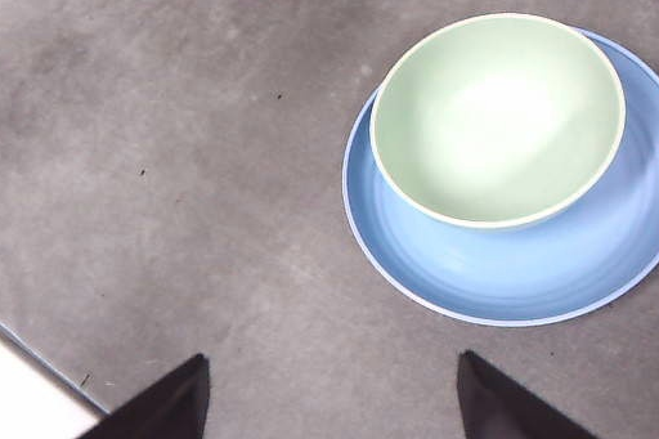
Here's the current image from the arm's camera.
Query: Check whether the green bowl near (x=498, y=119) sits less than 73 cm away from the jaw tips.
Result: yep
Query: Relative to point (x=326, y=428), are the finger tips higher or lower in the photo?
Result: In the photo, the finger tips appear higher than point (x=326, y=428).
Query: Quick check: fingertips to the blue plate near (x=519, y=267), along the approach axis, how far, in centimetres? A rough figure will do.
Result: Approx. 21 cm.
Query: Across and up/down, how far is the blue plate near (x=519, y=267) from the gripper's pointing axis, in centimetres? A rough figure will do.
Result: It's 11 cm right and 7 cm down in the gripper's frame.
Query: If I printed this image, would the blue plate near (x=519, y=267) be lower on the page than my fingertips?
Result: Nope.
